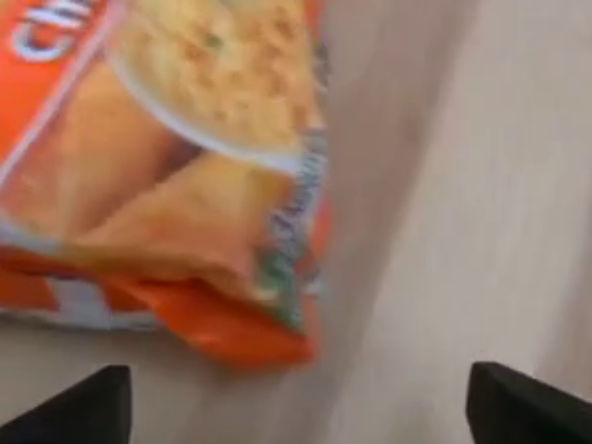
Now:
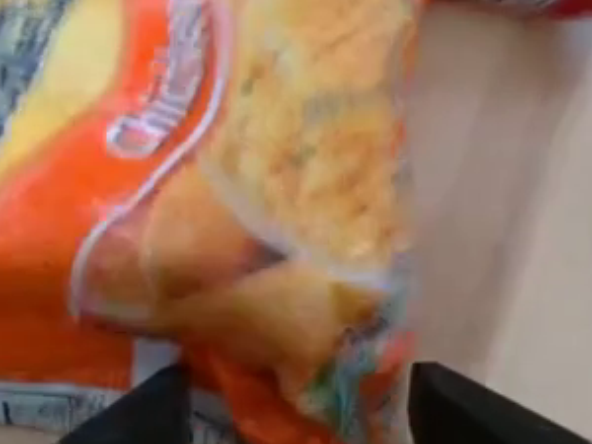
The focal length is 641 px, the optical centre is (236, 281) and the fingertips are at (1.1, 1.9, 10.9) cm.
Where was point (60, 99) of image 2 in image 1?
out of view
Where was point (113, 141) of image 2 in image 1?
[20, 39]
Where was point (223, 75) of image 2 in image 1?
out of view
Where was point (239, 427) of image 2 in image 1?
[171, 331]
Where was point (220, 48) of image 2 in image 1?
out of view
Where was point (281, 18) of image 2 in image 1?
out of view
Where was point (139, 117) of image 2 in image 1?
[44, 10]
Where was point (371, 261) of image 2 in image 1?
[290, 143]
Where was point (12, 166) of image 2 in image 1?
out of view
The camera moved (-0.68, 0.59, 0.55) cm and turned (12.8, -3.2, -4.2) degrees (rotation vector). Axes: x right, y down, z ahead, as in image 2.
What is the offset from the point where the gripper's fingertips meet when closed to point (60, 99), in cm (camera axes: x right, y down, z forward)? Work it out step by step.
Same point in image 1: out of view, so can't triangulate
Estimated depth ~ 11.4 cm
Right of the camera = (x - centre x) * depth / focal length = (60 - 236) * 11.4 / 641 = -3.1 cm
Down from the camera = (y - centre y) * depth / focal length = (99 - 281) * 11.4 / 641 = -3.2 cm
Offset = (right, down, depth) - fingertips = (-3.1, -3.2, 11.4) - (1.1, 1.9, 10.9) = (-4.2, -5.1, 0.5) cm
Is that point where the fingertips would close? no
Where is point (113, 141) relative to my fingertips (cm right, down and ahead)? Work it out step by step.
Same point in image 1: (20, 39)
Lens distortion: small
Without the rotation = (20, 39) rotated by (-12.8, 3.2, 4.2) degrees = (82, 182)
Disparity in y = 182 - 141 = 41 px
Pixels from centre = 182 - 281 = -99 px
Depth = (focal length * move down - pixels from centre * move ahead) / disparity = (641 * 0.59 - (-99) * 0.55) / 41 = (378.19 - (-54.45)) / 41 = 432.64 / 41 = 10.6 cm
Right of the camera = (x - centre x) * depth / focal length = (113 - 236) * 10.6 / 641 = -2.0 cm
Down from the camera = (y - centre y) * depth / focal length = (141 - 281) * 10.6 / 641 = -2.3 cm
Offset = (right, down, depth) - fingertips = (-2.0, -2.3, 10.6) - (1.1, 1.9, 10.9) = (-3.1, -4.2, -0.3) cm
Is that point where the fingertips would close? no
